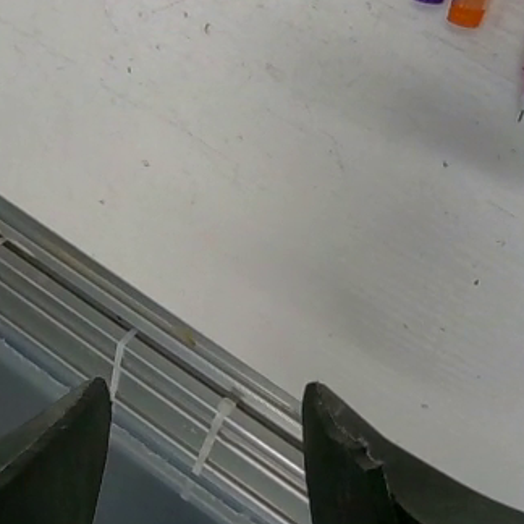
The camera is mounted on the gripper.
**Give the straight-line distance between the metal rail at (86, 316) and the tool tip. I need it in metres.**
0.225 metres

